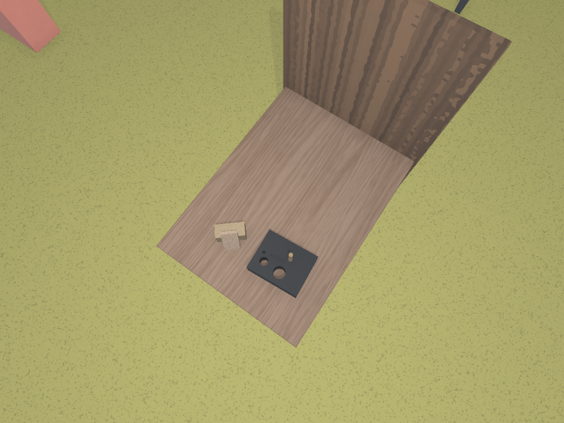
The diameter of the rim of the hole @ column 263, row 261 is 2.6 cm.
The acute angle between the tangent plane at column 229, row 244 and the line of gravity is 22°.
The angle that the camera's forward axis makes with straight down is 18°.
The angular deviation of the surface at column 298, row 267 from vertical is 90°.
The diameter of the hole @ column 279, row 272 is 3.7 cm.
